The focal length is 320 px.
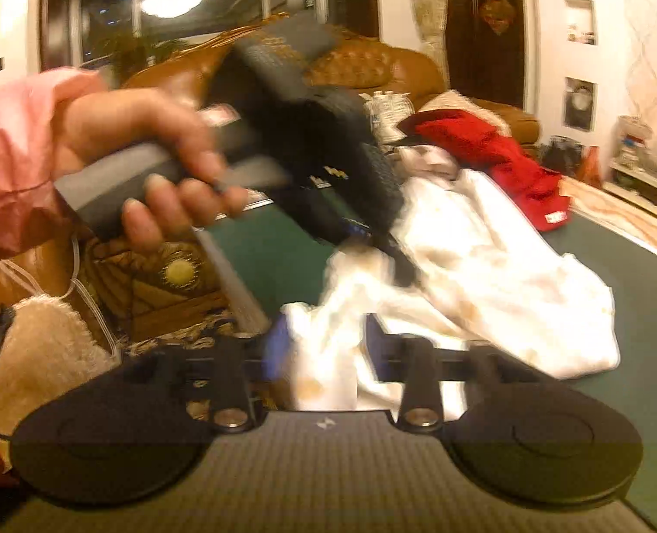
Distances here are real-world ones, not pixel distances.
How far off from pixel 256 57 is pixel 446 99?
5.518 ft

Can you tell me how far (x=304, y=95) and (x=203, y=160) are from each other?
0.06 m

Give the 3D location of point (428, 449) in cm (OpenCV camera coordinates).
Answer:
(1.8, 3.4, 5.1)

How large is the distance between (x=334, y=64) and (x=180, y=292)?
1372 mm

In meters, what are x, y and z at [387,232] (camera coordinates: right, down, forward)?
(0.035, -0.020, 0.190)

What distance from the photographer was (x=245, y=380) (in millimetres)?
71

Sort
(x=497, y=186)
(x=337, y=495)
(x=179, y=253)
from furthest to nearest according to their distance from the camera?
(x=179, y=253) > (x=497, y=186) > (x=337, y=495)

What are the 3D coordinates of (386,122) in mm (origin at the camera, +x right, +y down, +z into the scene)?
(263, -642, 1333)

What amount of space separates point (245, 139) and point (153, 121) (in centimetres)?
5.5

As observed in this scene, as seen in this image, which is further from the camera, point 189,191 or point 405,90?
point 405,90

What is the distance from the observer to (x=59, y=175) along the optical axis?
114 mm

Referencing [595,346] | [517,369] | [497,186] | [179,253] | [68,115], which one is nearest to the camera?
[517,369]

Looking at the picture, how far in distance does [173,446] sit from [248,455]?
1.4 centimetres

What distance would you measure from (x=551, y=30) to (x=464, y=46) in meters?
1.15

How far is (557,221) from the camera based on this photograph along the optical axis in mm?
432

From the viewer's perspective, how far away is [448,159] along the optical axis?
19.43 inches

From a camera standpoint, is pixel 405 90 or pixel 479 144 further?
pixel 405 90

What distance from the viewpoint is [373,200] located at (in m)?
0.18

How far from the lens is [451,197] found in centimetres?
46.4

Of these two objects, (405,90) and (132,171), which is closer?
(132,171)

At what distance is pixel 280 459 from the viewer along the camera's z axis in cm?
4.9

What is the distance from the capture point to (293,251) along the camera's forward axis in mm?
427

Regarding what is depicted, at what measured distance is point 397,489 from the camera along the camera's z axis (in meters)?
0.04
